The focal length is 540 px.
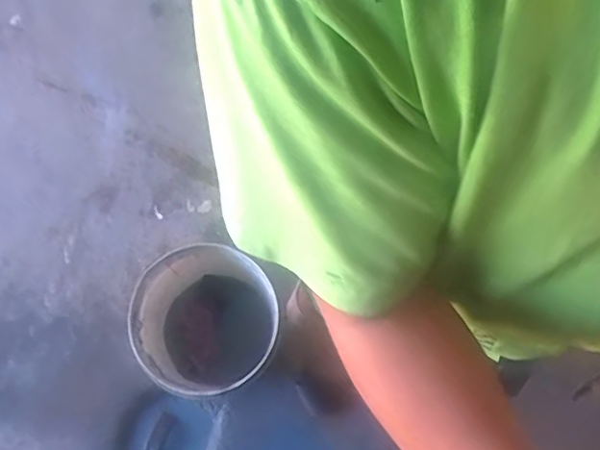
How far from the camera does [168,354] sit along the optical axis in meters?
1.209

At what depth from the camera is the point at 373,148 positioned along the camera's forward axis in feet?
0.782

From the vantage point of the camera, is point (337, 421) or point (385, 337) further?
point (337, 421)

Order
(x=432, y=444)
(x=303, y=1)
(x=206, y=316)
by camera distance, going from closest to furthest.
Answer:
(x=303, y=1) < (x=432, y=444) < (x=206, y=316)

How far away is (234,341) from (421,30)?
3.878 feet

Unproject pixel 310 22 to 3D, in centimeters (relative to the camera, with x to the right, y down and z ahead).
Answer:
(0.4, -7.2, 19.3)

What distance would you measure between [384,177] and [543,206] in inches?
3.30

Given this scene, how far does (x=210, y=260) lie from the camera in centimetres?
122.4

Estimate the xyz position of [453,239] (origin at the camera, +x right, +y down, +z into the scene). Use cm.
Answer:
(8.7, 0.8, 30.7)

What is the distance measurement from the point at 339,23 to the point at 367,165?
7.4 centimetres

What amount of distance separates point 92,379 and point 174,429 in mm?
242

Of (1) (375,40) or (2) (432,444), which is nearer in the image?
(1) (375,40)

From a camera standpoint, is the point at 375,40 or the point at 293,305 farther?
the point at 293,305

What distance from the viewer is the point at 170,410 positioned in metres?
1.324

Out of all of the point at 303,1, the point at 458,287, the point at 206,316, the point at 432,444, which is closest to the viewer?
the point at 303,1

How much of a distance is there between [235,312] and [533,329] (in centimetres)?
97.5

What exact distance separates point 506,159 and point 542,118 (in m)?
0.025

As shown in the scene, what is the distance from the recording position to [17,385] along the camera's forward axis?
1408mm

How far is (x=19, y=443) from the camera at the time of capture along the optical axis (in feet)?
4.423

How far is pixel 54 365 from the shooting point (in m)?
1.400

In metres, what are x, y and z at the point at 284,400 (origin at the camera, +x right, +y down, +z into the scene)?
(-0.039, 0.430, 1.327)

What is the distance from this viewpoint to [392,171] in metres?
0.248

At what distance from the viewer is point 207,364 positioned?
4.104 feet
